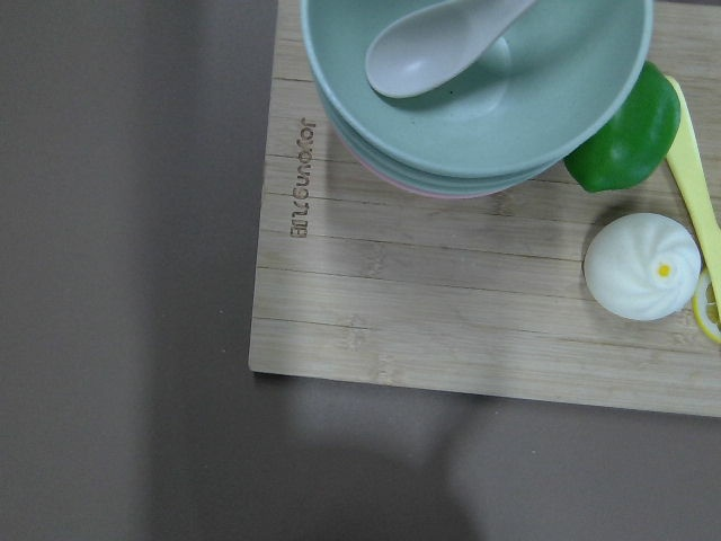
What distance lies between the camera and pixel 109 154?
324 millimetres

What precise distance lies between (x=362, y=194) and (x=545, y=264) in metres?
0.117

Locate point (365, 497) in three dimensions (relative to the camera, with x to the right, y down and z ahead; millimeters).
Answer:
(2, 145, 330)

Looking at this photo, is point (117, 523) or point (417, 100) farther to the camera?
point (117, 523)

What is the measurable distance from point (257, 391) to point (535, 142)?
22.0 cm

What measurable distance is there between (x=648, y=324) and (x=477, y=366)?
105mm

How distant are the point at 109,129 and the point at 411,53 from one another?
19.9 cm

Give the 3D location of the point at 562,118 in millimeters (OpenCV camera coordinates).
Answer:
(85, -63, 220)

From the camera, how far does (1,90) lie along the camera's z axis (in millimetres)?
325

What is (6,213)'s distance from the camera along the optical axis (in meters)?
0.330

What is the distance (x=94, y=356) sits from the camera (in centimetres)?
33.3

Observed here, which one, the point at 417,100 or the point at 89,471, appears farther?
the point at 89,471

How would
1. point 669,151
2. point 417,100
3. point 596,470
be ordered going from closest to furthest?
point 417,100 → point 669,151 → point 596,470

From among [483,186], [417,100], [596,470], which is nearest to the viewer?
[483,186]

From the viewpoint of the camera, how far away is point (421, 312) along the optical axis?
12.38 inches

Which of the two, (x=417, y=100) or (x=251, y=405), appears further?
(x=251, y=405)

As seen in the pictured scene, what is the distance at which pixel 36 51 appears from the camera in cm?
32.3

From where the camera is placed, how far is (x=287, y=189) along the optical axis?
1.025ft

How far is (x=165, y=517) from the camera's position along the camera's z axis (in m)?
0.338

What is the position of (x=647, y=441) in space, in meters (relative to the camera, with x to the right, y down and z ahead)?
(0.175, 0.106, 0.319)

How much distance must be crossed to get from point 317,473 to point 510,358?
0.141 meters

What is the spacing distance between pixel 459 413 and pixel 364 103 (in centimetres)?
19.5

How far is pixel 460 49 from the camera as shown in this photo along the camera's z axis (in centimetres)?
23.4
